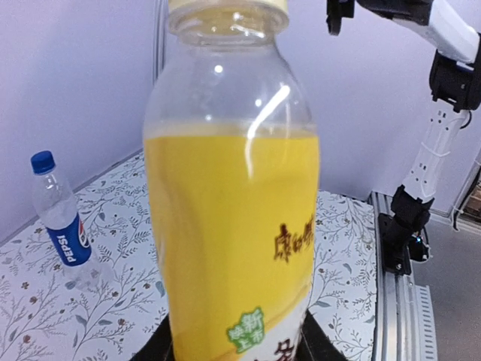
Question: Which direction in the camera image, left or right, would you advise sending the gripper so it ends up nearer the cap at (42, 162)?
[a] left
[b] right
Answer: [a] left

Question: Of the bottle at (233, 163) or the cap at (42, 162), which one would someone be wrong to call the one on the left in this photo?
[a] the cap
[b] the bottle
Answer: [b] the bottle

